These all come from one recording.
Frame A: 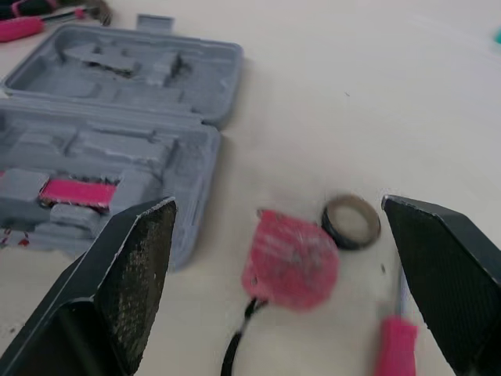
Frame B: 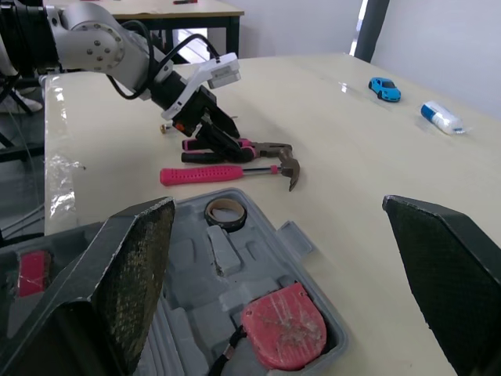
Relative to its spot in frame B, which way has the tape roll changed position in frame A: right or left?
Right
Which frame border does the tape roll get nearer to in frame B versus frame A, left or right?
Left
